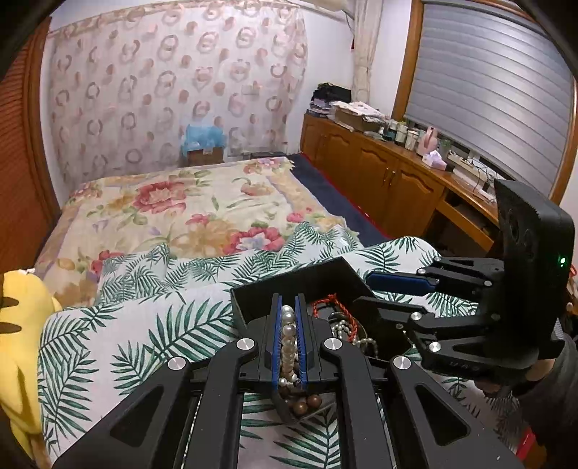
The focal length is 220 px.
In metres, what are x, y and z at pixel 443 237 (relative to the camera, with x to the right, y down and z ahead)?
(1.159, -0.061, 1.371)

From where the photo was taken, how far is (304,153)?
2.118m

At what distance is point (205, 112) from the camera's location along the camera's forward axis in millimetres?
1530

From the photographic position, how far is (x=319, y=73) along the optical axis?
1.652 meters

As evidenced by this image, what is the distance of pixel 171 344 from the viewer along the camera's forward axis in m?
0.191

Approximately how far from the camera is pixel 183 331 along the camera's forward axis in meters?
0.205

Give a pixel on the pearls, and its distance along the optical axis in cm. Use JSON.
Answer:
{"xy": [288, 339], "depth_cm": 11.5}

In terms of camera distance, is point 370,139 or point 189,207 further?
point 370,139

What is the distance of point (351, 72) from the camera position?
1.687 m

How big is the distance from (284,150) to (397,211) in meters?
1.267

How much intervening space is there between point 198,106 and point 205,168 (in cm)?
85.3

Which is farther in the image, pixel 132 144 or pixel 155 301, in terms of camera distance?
pixel 132 144

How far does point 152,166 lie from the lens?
1563 mm

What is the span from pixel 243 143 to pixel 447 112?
69.60 inches

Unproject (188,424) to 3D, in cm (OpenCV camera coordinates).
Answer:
(-3.3, 5.9, 5.0)

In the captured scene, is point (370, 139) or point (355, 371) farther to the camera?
point (370, 139)

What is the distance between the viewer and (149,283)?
488 millimetres

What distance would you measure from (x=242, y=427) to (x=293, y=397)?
5.6 centimetres
